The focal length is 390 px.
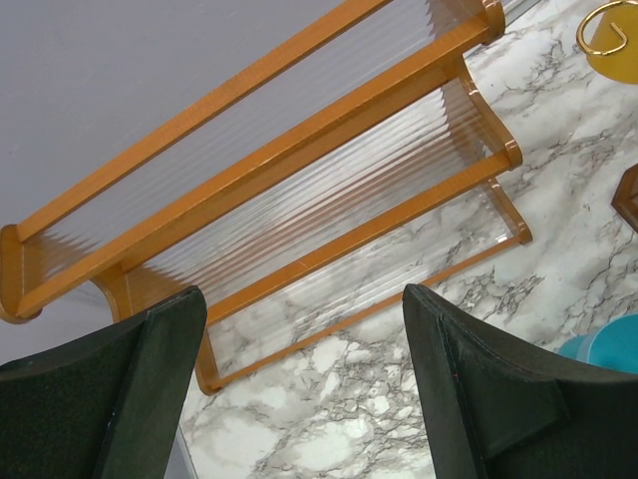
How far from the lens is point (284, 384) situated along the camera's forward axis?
55.6cm

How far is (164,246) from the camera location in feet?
1.67

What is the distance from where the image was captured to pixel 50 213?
0.40 meters

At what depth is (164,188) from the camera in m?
0.40

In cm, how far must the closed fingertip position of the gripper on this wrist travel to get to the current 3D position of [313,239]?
45.7

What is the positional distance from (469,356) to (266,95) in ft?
1.07

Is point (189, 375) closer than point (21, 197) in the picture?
Yes

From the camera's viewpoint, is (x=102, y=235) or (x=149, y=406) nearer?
(x=149, y=406)

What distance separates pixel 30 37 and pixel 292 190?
37.7 cm

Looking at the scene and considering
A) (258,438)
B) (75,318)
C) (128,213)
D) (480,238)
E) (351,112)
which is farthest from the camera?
(75,318)

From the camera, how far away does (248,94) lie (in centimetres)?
34.6

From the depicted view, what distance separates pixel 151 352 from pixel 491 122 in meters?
0.37

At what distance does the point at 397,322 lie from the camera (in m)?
0.52

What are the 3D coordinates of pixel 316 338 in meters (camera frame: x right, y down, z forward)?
(-0.008, 0.128, 0.532)

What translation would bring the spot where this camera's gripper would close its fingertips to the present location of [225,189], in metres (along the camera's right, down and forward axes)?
(-0.075, -0.066, 0.184)

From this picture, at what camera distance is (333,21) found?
323 mm

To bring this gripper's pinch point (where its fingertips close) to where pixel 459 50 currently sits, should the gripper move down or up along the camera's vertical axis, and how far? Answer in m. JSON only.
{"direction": "up", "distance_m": 0.156}

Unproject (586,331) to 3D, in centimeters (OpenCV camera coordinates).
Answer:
(30.1, 9.9, 44.1)

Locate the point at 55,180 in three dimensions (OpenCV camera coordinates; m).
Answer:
(-0.325, -0.078, 0.470)

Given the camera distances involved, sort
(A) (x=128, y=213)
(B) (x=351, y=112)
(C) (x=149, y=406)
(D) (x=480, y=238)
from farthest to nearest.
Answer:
(D) (x=480, y=238), (A) (x=128, y=213), (B) (x=351, y=112), (C) (x=149, y=406)

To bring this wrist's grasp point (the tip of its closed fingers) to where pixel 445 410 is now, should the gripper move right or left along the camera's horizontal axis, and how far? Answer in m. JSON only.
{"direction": "right", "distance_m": 0.040}

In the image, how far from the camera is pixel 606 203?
0.47m

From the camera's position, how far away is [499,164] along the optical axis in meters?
0.37

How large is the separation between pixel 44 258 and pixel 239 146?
0.789 feet

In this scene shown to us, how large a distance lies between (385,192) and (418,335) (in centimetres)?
47.0

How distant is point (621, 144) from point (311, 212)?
1.383 ft

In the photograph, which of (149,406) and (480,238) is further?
(480,238)
